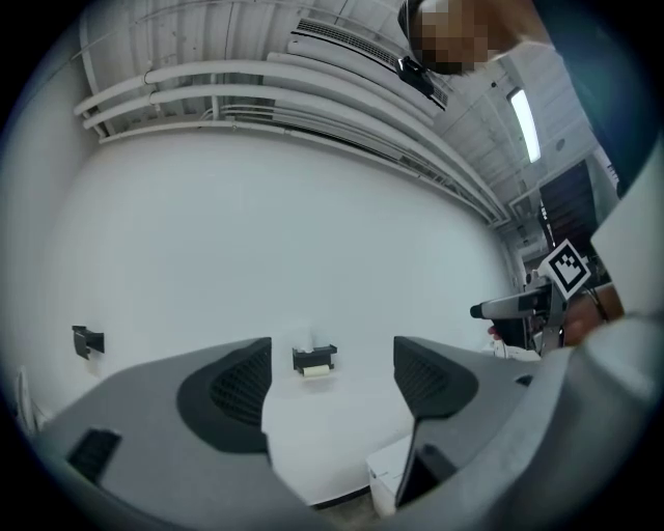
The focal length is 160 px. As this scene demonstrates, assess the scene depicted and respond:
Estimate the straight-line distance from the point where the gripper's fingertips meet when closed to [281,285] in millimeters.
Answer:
610

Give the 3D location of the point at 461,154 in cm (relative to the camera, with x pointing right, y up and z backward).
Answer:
(162.9, 139.6, -138.8)

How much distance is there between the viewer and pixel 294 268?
2.354 feet

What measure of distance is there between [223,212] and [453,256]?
1854mm

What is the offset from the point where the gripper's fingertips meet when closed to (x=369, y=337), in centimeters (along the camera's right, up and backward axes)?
(18.3, -32.1, -63.0)

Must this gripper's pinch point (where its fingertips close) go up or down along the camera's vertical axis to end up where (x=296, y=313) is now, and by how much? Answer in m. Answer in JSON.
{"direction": "down", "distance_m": 0.164}

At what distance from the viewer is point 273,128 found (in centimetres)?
86.6

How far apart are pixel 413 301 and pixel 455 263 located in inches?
31.46

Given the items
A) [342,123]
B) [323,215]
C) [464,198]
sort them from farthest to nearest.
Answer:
1. [464,198]
2. [342,123]
3. [323,215]

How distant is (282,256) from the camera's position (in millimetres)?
715

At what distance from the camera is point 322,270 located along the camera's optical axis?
765 millimetres

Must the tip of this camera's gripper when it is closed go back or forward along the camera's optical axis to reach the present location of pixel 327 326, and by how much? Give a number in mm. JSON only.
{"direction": "forward", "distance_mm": 576}

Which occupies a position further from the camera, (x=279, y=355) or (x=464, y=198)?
(x=464, y=198)

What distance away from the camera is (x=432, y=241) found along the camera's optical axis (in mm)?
1215

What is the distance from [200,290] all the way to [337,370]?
69.3 cm

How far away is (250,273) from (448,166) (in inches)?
76.56

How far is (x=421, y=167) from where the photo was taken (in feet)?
4.62

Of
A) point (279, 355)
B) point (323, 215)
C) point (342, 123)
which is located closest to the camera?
point (279, 355)

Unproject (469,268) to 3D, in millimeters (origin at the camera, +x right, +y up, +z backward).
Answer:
(1497, -43, -1384)

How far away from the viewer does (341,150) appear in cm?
118.2

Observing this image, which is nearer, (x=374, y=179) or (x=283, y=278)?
(x=283, y=278)

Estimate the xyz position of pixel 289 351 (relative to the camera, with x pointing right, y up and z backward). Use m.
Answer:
(-0.177, -0.366, -0.595)

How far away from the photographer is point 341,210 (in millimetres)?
941

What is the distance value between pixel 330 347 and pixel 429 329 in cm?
72.5

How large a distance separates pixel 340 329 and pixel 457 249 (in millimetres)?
1502

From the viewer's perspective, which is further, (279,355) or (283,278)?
(283,278)

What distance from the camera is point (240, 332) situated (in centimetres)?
54.8
